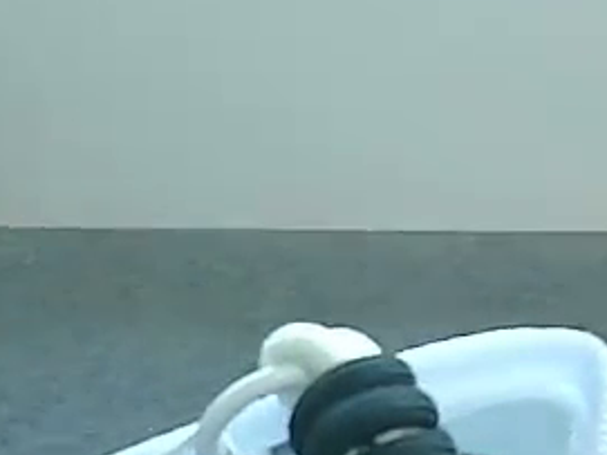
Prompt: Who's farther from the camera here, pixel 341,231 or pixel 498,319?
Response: pixel 341,231

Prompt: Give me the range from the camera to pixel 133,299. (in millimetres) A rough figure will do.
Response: 536

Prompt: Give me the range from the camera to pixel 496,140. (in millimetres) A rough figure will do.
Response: 536

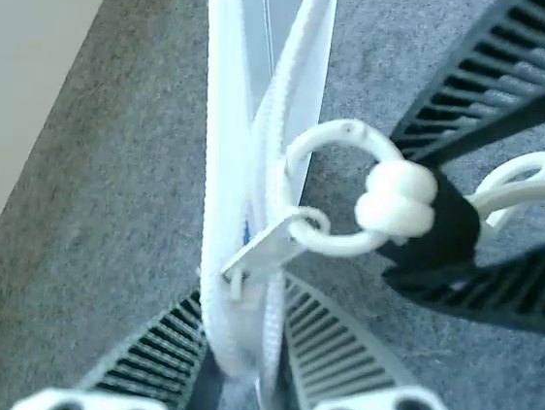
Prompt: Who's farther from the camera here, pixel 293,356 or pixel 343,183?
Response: pixel 343,183

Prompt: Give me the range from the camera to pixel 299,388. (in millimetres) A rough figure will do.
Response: 76

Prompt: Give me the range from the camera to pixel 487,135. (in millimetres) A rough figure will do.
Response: 83

